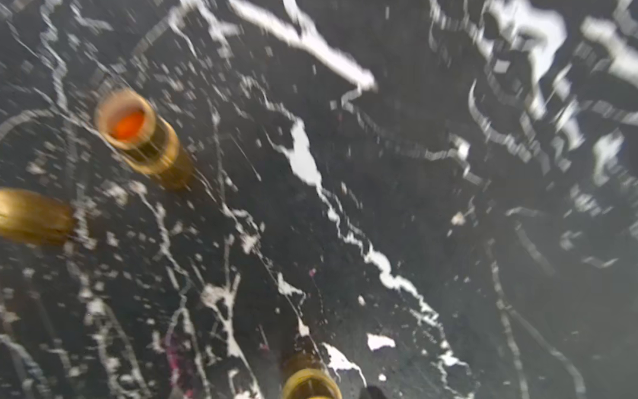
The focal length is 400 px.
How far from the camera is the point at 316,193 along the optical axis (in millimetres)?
175

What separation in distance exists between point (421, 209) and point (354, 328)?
55mm

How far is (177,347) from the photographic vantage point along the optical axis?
158 millimetres

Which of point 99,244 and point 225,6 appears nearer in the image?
point 99,244

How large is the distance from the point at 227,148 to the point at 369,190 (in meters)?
0.07

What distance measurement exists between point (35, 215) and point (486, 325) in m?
0.18

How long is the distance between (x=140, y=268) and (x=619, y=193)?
0.685ft

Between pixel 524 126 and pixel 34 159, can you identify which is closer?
pixel 34 159

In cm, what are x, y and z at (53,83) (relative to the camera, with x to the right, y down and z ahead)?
(-12.3, -5.0, 17.0)

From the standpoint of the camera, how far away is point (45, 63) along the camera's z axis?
0.560ft

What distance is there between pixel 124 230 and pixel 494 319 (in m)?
0.16

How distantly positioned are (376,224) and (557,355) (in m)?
0.09

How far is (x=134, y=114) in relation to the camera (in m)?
0.12

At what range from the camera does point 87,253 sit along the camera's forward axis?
16.0 cm

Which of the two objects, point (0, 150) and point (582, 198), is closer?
point (0, 150)

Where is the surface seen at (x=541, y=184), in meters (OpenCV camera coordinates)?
(0.096, -0.006, 0.186)

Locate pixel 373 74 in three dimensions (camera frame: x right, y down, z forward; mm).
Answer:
(24, -54, 186)

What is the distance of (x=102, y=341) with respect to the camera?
15.5 centimetres

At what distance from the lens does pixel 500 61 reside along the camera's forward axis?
7.64 inches

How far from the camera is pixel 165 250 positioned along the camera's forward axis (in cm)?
16.3

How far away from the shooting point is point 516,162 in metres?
0.19
